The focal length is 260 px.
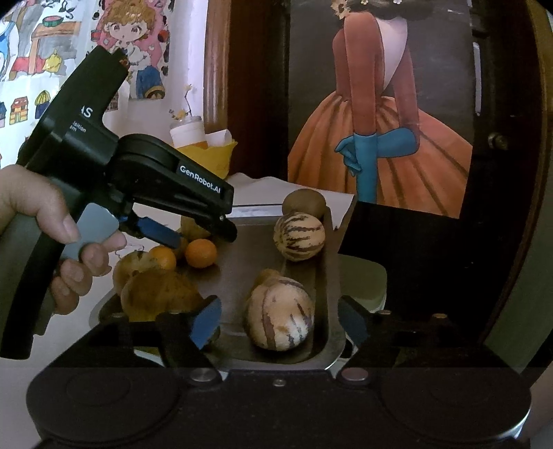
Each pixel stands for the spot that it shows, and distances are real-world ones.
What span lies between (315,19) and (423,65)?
0.37 meters

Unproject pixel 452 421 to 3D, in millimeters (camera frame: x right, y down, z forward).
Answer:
(35, 37, 33)

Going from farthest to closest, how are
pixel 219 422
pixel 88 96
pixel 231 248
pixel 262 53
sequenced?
pixel 262 53 → pixel 231 248 → pixel 88 96 → pixel 219 422

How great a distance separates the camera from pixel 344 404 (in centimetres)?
4.5

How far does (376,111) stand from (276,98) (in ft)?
1.06

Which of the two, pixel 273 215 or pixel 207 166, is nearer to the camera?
pixel 273 215

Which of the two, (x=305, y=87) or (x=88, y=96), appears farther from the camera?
(x=305, y=87)

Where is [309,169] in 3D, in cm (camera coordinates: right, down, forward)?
(9.8, -22.8, 82.7)

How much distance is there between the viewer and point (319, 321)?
183 mm

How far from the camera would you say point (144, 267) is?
0.636ft

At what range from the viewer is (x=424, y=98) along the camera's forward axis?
1.940ft

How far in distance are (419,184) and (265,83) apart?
59.3 centimetres

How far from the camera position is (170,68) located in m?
0.55

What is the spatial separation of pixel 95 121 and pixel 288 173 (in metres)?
0.79

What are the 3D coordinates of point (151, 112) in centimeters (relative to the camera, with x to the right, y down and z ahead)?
(-32.6, -32.1, 54.3)

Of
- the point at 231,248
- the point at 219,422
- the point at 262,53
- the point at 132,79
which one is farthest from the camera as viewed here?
the point at 262,53

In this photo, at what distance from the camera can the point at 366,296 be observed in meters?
0.65

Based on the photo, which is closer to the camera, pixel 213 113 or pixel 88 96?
pixel 88 96

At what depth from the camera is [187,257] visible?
0.854ft

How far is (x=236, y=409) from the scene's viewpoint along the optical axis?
0.145ft

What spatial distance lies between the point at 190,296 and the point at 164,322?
0.250 feet

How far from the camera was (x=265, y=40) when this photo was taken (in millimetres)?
683
